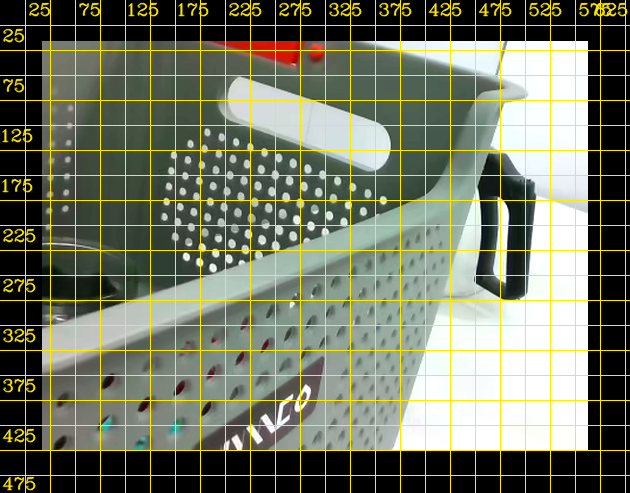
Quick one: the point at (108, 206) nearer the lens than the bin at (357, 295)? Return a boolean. False
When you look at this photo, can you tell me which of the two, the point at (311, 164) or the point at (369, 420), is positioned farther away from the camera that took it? The point at (311, 164)
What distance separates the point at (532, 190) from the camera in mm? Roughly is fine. 504 mm
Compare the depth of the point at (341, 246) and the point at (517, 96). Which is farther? The point at (517, 96)
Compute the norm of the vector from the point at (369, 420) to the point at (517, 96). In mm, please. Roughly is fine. 143 mm
